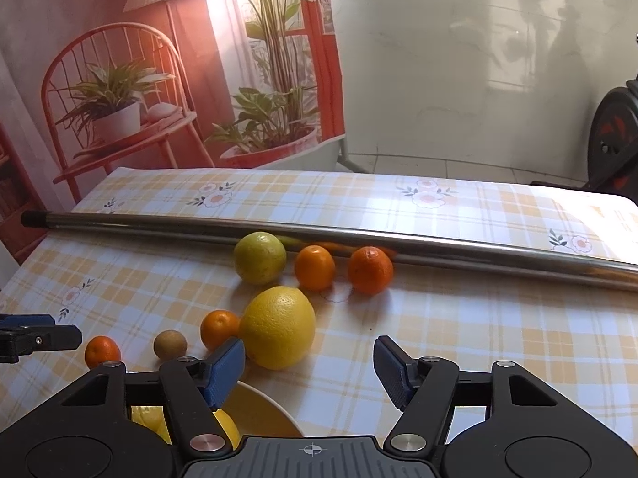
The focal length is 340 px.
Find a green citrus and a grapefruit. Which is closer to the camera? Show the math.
Green citrus: at (260, 257), depth ~ 29.6 cm
Grapefruit: at (277, 327), depth ~ 22.8 cm
Comparison: 22.8 < 29.6
Closer: grapefruit
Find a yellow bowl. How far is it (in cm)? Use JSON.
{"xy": [260, 409], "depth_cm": 21.1}
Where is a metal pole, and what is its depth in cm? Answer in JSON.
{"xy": [415, 247], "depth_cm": 29.2}
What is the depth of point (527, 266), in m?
0.26
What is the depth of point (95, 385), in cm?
7.5
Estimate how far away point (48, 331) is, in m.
0.20
